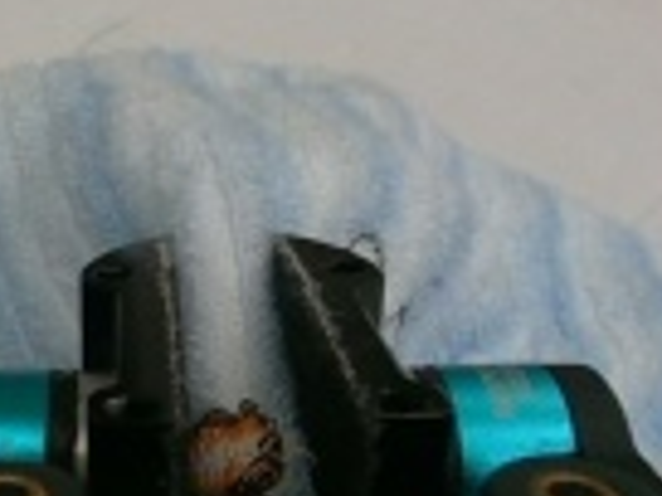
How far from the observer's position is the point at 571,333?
7.64 inches

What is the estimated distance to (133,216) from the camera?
0.16 metres

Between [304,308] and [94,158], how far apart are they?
75 millimetres

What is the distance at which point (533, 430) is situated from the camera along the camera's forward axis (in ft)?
0.28

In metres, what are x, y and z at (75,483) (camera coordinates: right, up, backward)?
(-0.017, -0.015, -0.067)

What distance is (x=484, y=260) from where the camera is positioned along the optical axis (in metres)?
0.19

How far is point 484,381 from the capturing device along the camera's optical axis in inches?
3.50

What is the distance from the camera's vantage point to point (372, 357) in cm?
9.1

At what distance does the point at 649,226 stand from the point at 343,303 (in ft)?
0.62

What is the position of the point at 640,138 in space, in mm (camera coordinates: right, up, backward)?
(79, 28, -303)

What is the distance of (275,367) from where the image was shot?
4.39 inches

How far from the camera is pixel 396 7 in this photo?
33.3 centimetres

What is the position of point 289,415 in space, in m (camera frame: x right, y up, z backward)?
(-0.004, -0.017, -0.105)

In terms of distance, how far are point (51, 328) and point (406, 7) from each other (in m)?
0.21

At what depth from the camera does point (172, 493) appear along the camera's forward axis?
7.9cm

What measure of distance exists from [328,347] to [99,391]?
0.02 m
